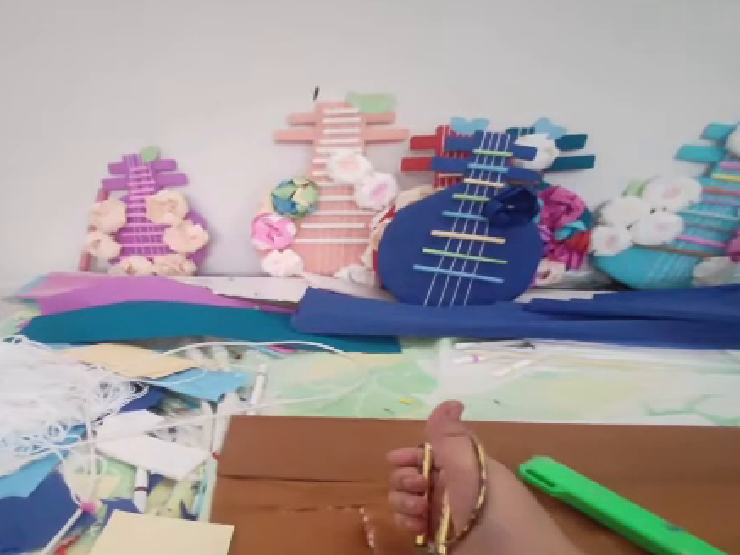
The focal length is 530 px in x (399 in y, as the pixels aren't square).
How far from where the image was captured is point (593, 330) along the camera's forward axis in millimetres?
688

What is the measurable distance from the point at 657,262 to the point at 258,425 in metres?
0.720

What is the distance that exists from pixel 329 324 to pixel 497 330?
20.1cm

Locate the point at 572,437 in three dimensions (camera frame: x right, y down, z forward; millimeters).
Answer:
(170, 182, 468)

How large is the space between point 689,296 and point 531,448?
0.427 metres

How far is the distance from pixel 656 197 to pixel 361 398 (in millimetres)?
634

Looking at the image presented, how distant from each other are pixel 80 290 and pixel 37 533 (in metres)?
0.535

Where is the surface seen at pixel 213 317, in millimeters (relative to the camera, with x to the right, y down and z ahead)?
(-200, 65, 662)

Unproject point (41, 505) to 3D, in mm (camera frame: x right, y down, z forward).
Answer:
(-232, 211, 306)

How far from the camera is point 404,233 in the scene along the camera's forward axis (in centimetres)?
76.2

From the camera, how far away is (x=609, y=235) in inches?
35.64

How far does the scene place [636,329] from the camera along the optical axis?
2.265 feet

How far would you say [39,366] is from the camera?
46.2 centimetres

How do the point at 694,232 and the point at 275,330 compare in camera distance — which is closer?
the point at 275,330

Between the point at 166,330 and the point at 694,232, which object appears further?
the point at 694,232

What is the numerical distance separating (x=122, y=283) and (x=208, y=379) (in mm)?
328

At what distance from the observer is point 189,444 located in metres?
0.393

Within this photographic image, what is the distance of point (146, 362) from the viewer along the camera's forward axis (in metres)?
0.520

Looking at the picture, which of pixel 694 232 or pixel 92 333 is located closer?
pixel 92 333

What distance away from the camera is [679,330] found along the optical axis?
68.8 centimetres

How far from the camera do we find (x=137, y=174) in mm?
895
